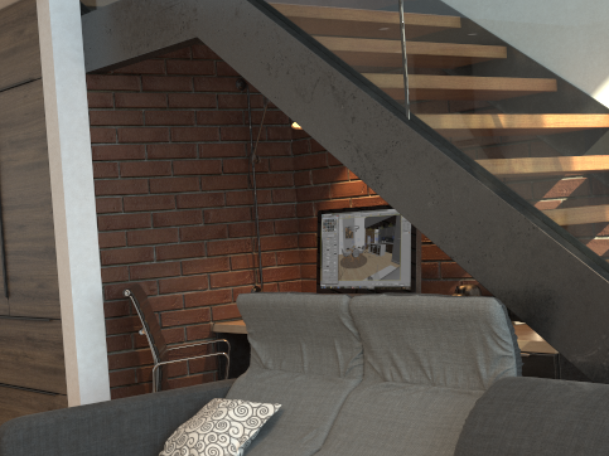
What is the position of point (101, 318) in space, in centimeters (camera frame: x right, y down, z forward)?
(-96, 43, 527)

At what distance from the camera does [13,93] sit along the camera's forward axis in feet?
18.2

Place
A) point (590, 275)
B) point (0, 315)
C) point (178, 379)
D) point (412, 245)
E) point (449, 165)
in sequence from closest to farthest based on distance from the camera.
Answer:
point (590, 275) < point (449, 165) < point (412, 245) < point (178, 379) < point (0, 315)

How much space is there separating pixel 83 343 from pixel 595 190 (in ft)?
9.40

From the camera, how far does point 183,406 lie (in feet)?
13.1

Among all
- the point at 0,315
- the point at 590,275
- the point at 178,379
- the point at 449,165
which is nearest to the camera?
the point at 590,275

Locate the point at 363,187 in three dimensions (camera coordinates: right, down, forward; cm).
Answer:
(29, -20, 559)

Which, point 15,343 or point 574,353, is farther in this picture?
point 15,343

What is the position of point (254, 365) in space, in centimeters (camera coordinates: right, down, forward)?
(-19, 52, 415)

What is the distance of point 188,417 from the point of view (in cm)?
402

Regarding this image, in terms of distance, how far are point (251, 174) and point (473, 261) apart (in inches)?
102

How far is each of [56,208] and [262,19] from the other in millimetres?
1635

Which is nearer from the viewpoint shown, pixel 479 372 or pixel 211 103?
pixel 479 372

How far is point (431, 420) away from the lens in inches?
129

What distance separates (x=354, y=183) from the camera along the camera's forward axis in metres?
5.64

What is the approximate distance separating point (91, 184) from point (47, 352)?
0.87 m

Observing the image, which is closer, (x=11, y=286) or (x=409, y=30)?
(x=409, y=30)

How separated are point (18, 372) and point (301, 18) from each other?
2.68m

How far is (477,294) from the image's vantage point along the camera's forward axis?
486cm

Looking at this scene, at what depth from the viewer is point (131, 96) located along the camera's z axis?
5422 millimetres

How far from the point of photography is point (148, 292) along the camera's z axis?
5433 millimetres

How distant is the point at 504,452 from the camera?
2.87m

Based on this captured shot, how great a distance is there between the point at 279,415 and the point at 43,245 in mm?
2045
